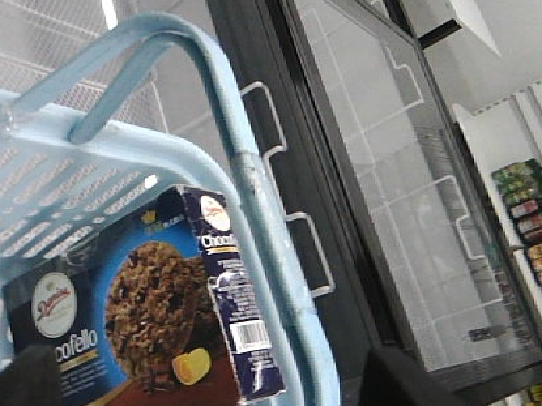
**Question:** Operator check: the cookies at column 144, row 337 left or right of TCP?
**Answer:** left

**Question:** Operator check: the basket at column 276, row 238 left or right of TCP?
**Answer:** right

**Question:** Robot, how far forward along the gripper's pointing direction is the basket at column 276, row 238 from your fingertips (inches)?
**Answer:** 3.2 in

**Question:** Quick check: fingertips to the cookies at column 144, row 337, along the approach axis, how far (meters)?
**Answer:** 0.194 m

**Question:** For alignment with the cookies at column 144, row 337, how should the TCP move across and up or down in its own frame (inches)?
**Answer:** left 1.4 in, down 4.2 in

